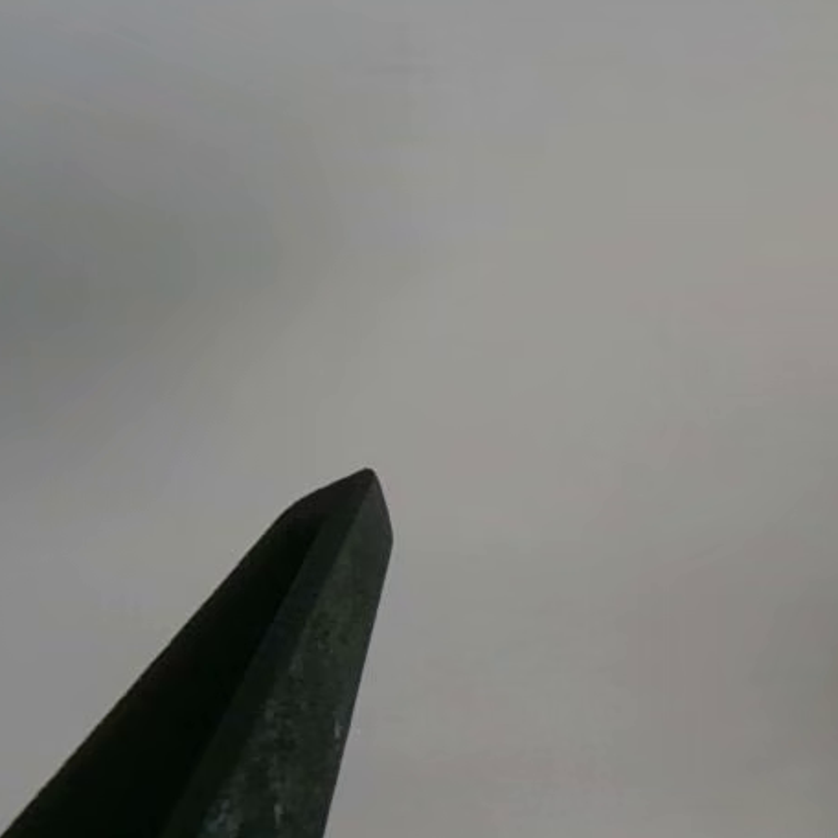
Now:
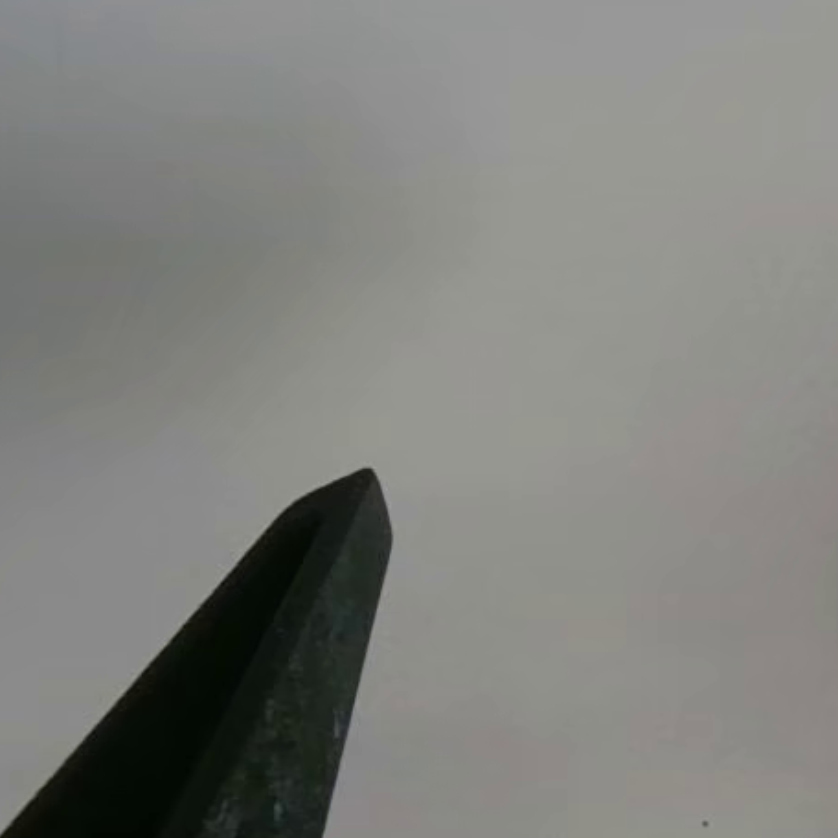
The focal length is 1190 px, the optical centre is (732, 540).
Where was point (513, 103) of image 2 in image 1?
[487, 236]
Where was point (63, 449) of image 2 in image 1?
[68, 553]
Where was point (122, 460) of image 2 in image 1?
[122, 562]
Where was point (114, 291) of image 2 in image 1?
[119, 408]
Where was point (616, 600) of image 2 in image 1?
[581, 688]
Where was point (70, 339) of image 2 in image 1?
[77, 452]
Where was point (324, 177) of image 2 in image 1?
[313, 304]
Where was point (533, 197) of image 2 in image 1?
[505, 320]
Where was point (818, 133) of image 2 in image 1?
[767, 259]
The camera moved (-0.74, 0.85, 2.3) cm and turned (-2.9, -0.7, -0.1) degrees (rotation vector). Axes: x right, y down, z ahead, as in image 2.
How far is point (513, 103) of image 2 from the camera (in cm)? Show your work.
In image 1: (487, 236)
Lens distortion: small
Corrected for the turn = (487, 236) rotated by (2.9, 0.7, 0.1) degrees = (499, 171)
Shift in y = 171 - 103 = 68 px
Pixels from centre = 171 - 540 = -369 px
Depth = (focal length * move down - pixels from centre * move ahead) / shift = (1190 * 0.85 - (-369) * 2.3) / 68 = (1011.5 - (-848.7)) / 68 = 1860.2 / 68 = 27.4 cm
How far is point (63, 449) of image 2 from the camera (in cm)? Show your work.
In image 1: (68, 553)
Lens distortion: small
Corrected for the turn = (68, 553) rotated by (2.9, 0.7, 0.1) degrees = (86, 492)
Shift in y = 492 - 449 = 43 px
Pixels from centre = 492 - 540 = -48 px
Depth = (focal length * move down - pixels from centre * move ahead) / shift = (1190 * 0.85 - (-48) * 2.3) / 43 = (1011.5 - (-110.4)) / 43 = 1121.9 / 43 = 26.1 cm
